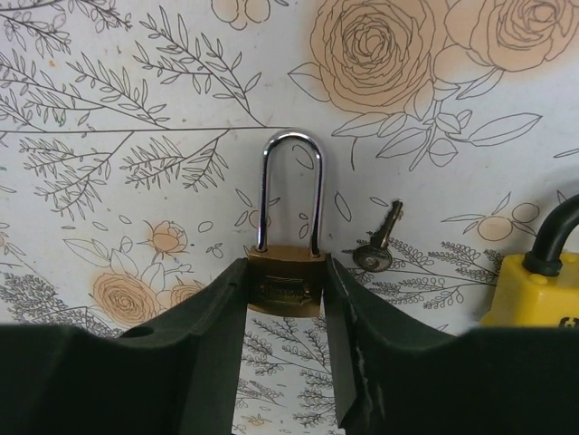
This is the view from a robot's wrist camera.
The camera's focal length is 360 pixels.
Give the depth of pixel (441, 281) relative to the camera. Measure in cm. About 14.4 centimetres from the camera.
how far is pixel (441, 281) from pixel (21, 311) in real life
Measure in cm. Just about 23.9 centimetres.
If you measured from the camera, would pixel (72, 245) or pixel (535, 53) be closer? Pixel (535, 53) is closer to the camera.
What's the depth to pixel (363, 138)? Measure in cm. Approximately 12.2 centimetres.
